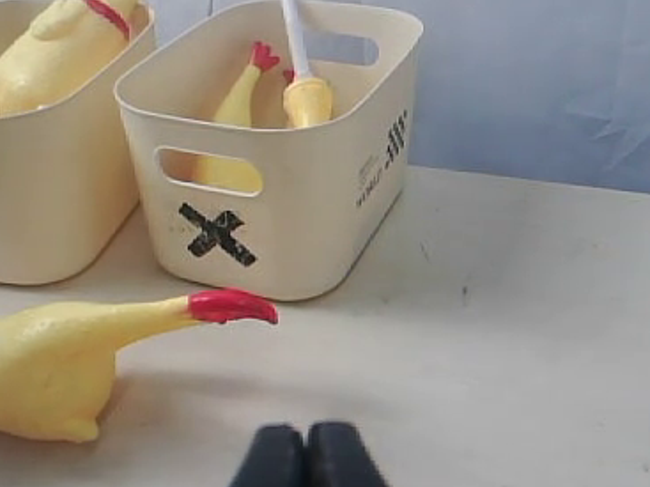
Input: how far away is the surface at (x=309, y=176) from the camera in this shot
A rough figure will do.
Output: Relative to the camera, the surface at (x=309, y=176) sits at a depth of 22 inches.
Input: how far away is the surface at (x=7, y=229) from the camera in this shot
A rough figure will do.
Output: Relative to the camera, the surface at (x=7, y=229) sits at a depth of 25 inches.
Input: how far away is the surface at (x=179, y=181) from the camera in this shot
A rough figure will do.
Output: Relative to the camera, the surface at (x=179, y=181) sits at a depth of 23 inches.
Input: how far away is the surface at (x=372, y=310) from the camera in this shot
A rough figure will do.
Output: Relative to the camera, the surface at (x=372, y=310) sits at a depth of 25 inches.
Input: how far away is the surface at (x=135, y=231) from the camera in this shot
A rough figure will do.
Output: Relative to the camera, the surface at (x=135, y=231) sits at a depth of 28 inches.
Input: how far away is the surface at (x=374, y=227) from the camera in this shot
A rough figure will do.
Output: Relative to the camera, the surface at (x=374, y=227) sits at a depth of 28 inches.
